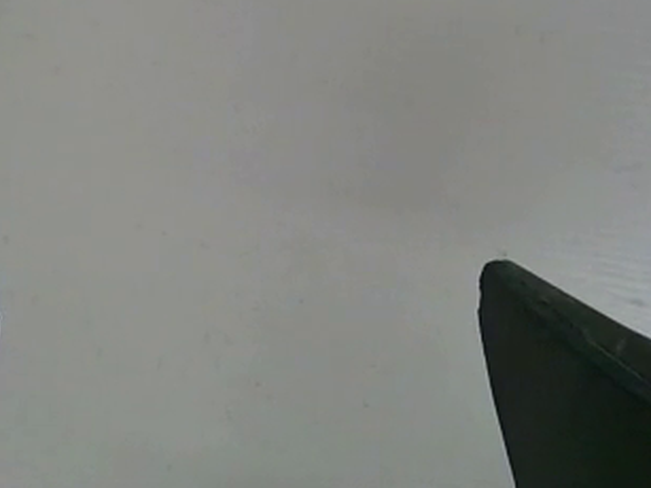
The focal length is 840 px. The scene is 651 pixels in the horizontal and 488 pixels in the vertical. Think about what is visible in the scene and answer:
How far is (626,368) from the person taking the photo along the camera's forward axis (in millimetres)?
97

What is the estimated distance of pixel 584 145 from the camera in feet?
1.226

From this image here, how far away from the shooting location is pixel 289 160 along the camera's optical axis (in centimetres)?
41.1

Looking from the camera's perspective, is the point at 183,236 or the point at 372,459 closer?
the point at 372,459

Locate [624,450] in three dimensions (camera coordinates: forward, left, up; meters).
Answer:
(0.094, -0.032, -0.022)

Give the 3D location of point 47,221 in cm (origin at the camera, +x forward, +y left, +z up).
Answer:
(44.1, 14.9, 1.2)

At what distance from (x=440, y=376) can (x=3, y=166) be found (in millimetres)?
265

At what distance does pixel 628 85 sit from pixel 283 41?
0.551ft

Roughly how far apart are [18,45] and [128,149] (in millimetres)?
108

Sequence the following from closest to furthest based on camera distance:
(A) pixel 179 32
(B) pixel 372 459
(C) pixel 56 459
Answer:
1. (B) pixel 372 459
2. (C) pixel 56 459
3. (A) pixel 179 32

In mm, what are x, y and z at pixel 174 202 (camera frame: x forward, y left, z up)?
(422, 77, 21)

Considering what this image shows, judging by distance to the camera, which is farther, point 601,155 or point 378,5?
point 378,5

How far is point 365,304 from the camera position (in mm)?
383

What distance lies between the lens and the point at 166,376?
401mm

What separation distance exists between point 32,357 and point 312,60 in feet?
0.682

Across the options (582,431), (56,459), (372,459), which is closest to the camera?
(582,431)

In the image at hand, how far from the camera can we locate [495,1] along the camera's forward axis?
40.1 centimetres

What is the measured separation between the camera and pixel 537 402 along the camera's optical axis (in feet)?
0.399

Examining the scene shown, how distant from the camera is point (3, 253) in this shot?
1.454 feet

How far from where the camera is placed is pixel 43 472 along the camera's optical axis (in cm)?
40.7

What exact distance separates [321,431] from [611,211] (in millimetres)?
157

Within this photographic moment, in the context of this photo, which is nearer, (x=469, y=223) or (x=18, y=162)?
(x=469, y=223)

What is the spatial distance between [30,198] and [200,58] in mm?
120
